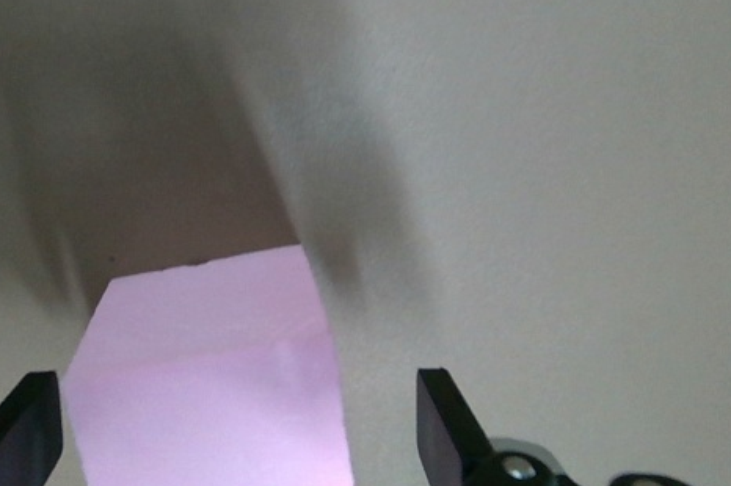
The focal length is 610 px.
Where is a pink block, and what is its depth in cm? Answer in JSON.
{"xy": [204, 398], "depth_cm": 13.6}
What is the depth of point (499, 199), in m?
0.20
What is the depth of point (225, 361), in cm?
13.5
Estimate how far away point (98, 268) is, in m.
0.19
